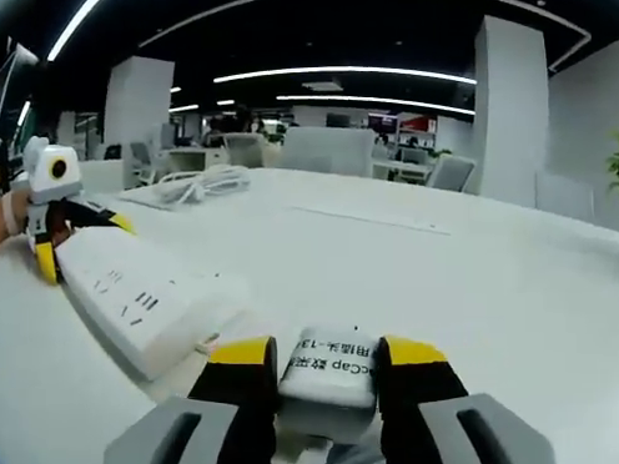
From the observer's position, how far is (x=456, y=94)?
4.242 metres

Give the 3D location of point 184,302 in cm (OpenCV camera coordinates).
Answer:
(-7.1, 3.9, 13.2)

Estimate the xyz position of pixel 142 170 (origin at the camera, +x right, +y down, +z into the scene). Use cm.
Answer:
(-234.6, -84.2, 309.3)

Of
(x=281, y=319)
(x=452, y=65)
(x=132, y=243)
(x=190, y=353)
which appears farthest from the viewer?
(x=452, y=65)

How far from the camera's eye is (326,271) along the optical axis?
0.244 metres

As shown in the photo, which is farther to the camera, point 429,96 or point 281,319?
point 429,96

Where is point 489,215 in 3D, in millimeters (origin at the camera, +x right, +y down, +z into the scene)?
(442, -40, 540)

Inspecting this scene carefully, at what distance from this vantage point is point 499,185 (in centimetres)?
211.2

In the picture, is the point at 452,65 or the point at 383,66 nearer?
the point at 452,65

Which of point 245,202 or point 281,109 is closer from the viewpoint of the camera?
point 245,202

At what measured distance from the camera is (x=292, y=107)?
5.193 meters

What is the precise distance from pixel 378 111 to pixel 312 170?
4505 mm

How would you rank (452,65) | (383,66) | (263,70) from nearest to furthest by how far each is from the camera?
(452,65)
(383,66)
(263,70)

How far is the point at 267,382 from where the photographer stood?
0.076 metres

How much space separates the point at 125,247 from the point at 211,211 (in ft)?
0.790

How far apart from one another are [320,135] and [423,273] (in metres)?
1.083

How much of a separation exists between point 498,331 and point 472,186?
9.429ft

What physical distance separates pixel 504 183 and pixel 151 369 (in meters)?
2.888

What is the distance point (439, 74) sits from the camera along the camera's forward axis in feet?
12.236

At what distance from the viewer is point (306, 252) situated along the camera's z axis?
284 mm

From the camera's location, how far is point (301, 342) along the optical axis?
0.101 m

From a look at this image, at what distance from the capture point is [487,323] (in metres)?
0.162

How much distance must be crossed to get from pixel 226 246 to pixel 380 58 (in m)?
4.878
